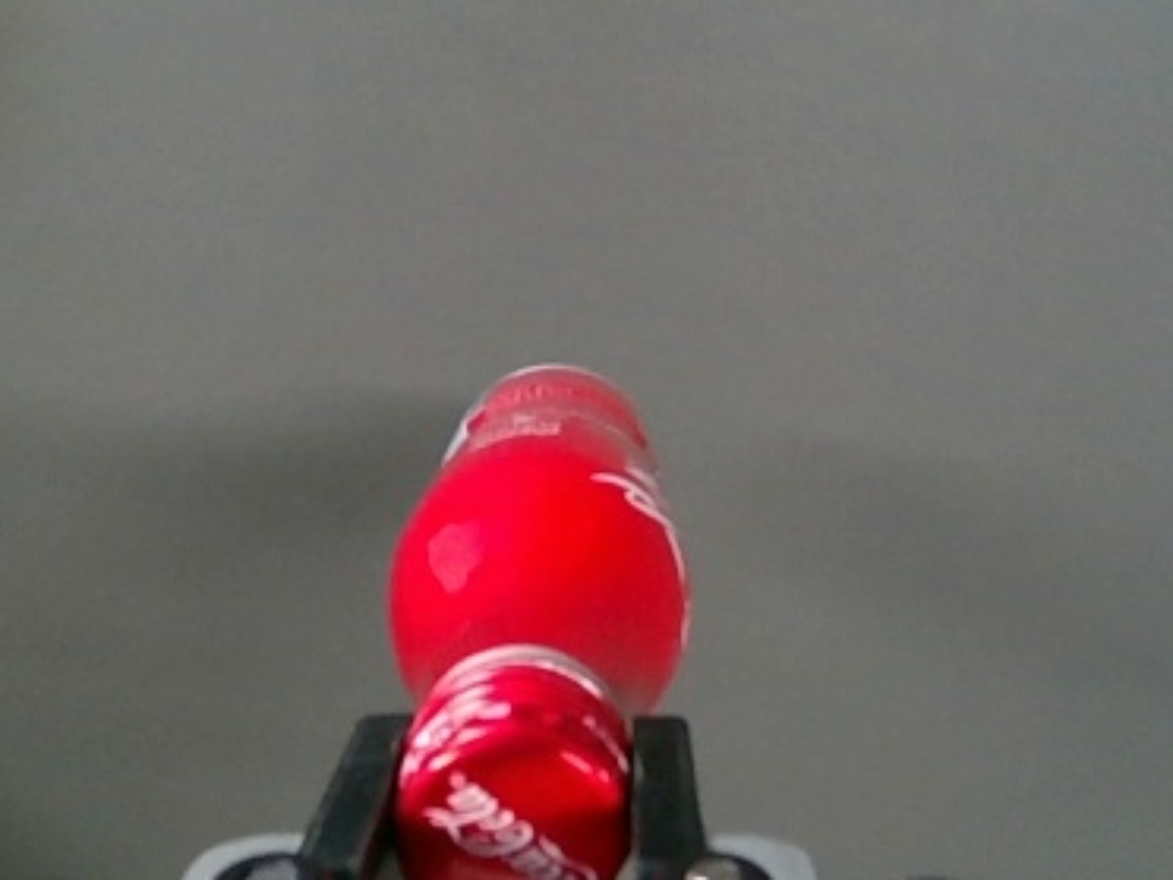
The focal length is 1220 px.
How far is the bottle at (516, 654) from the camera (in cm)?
18.0
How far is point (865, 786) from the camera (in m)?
0.48
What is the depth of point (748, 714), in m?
0.48
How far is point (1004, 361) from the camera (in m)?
0.45
